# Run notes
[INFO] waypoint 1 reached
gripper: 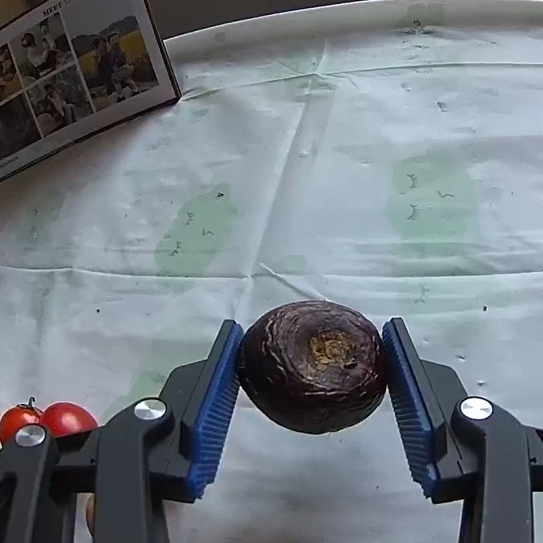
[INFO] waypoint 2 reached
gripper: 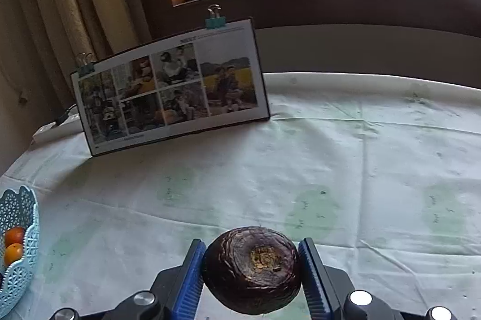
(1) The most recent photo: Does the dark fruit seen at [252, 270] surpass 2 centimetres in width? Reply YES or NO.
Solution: YES
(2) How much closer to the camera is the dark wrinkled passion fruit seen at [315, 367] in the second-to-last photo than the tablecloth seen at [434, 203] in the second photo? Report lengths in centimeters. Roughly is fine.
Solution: 11 centimetres
